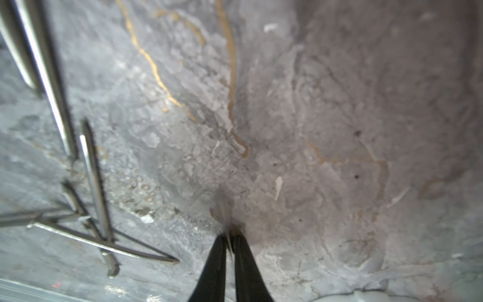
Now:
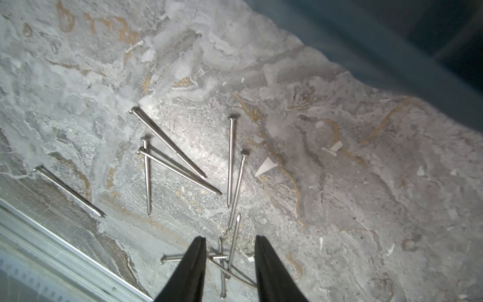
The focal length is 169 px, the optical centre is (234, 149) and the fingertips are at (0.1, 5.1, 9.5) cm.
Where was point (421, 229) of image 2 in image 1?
[475, 157]
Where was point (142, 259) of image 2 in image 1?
out of view
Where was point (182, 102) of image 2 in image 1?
out of view
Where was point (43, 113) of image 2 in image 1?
out of view
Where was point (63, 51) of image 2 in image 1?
out of view
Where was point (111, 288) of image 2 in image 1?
out of view
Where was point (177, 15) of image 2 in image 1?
out of view
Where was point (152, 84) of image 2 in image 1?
out of view
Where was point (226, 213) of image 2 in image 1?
[48, 118]
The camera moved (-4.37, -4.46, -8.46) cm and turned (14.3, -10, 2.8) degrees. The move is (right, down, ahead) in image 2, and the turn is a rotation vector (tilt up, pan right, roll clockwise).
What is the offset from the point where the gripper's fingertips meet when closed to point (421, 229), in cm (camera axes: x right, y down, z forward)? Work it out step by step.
Match in image 1: (475, 157)
Lens distortion: small
Corrected for the turn = (475, 157) rotated by (-14.3, 10, -2.8) degrees = (613, 194)
Shift in x = 613 - 421 = 192 px
Pixels from centre = 613 - 234 = 379 px
Depth = (focal length · move right - pixels from centre · move ahead) / shift = (169 · (-4.37) - 379 · (-8.46)) / 192 = (-738.53 - (-3206.34)) / 192 = 2467.81 / 192 = 12.9 cm
Right of the camera ≈ 14.4 cm
Down from the camera ≈ 5.6 cm
From the fingertips = (right, down, depth) - fingertips = (14.4, 5.6, 12.9) - (0.1, 5.1, 9.5) = (14.3, 0.5, 3.4) cm
Would closing now pinch that exact spot? no
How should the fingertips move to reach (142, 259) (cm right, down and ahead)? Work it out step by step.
Match in image 1: out of view, so can't triangulate
Depth ≈ 18.6 cm
Right of the camera ≈ -10.1 cm
Down from the camera ≈ 11.2 cm
From the fingertips = (right, down, depth) - fingertips = (-10.1, 11.2, 18.6) - (0.1, 5.1, 9.5) = (-10.2, 6.1, 9.1) cm
Would closing now pinch that exact spot? no
